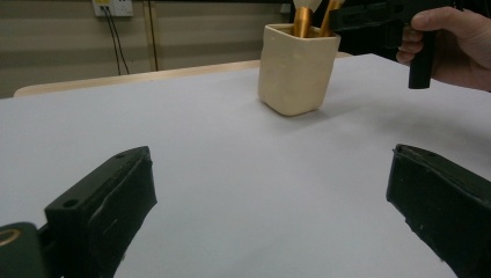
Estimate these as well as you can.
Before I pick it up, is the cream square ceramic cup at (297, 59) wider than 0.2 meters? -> no
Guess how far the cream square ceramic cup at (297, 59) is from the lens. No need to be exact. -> Roughly 0.30 meters from the viewpoint.
